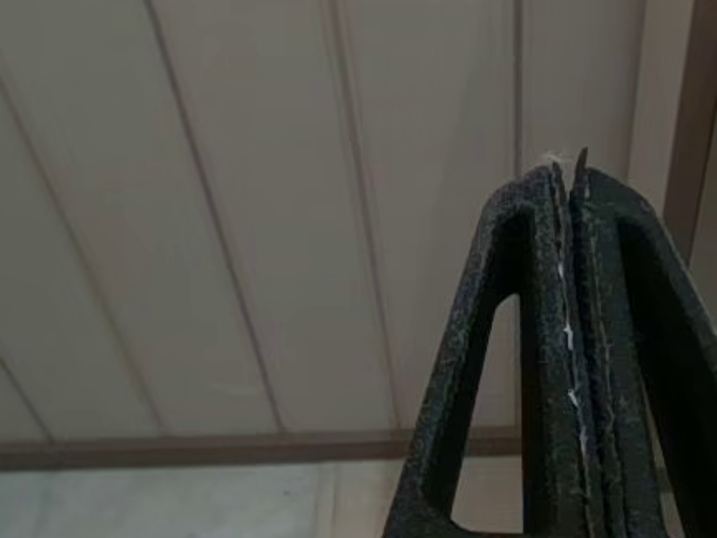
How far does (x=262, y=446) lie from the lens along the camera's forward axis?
112.8 cm

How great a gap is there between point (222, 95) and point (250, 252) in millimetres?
173

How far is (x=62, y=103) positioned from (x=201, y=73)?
102 mm

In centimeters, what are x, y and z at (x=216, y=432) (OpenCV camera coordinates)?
(-14.3, 16.5, 112.6)

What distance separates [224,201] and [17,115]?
6.26 inches

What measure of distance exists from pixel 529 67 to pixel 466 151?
9.1 cm

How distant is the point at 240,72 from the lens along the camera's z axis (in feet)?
2.420

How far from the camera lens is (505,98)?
0.747 meters

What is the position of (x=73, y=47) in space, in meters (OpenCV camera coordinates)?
(-0.185, -0.146, 0.723)

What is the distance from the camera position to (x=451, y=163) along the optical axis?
31.41 inches

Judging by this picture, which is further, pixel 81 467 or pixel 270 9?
pixel 81 467

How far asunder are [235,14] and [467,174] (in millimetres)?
214

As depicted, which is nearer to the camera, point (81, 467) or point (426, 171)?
point (426, 171)

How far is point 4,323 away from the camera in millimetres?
975

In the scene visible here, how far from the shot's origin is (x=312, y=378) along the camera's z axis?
103.6 cm

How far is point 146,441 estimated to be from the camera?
3.729ft

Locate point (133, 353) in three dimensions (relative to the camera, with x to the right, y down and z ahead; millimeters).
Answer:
(-203, 75, 1011)

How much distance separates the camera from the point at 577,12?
68.3cm

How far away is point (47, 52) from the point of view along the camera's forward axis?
28.70 inches

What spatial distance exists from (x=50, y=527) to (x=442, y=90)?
2.145 ft
